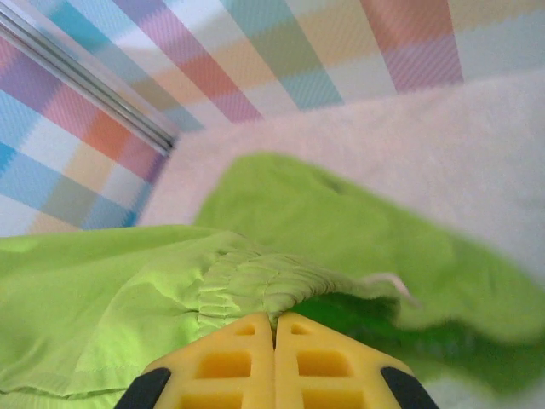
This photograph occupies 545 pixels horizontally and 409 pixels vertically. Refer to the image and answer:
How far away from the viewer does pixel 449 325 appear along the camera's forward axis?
12.23 inches

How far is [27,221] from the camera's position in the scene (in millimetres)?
658

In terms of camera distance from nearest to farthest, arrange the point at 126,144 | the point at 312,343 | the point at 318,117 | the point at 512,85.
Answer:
the point at 312,343
the point at 512,85
the point at 318,117
the point at 126,144

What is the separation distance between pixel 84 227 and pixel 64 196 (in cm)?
8.2

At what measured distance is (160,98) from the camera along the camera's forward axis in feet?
2.361

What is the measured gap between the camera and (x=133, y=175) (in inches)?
32.74

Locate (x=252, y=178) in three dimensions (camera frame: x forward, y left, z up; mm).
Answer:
(585, 28, 47)

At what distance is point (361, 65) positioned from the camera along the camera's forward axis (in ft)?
1.551

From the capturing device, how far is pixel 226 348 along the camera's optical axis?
71 millimetres

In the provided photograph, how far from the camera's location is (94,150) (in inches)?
29.76

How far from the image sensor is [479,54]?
401 millimetres

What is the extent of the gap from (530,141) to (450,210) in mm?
110

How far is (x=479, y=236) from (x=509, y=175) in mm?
77

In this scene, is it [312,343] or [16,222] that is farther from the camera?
[16,222]

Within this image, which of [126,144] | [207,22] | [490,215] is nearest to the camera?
[490,215]

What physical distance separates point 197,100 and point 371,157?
389mm

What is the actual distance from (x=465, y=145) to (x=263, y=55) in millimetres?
314

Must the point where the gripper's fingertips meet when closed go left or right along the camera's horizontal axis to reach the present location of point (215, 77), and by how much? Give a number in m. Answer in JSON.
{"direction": "left", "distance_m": 0.096}

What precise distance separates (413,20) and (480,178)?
0.657 ft

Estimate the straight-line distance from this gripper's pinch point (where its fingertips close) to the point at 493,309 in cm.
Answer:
30.1

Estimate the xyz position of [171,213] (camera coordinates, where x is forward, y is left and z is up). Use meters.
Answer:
(0.690, 0.200, -0.016)

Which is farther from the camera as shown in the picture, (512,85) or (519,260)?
(512,85)

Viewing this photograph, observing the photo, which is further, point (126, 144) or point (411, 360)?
point (126, 144)

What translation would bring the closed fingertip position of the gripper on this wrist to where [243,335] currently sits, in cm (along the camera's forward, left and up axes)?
(-1.4, 0.7, 0.5)

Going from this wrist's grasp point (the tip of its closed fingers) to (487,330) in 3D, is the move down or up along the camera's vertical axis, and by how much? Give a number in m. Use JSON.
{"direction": "down", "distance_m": 0.076}

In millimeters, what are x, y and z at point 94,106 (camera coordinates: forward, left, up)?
(755, 395, 225)

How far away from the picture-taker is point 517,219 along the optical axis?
33.2 centimetres
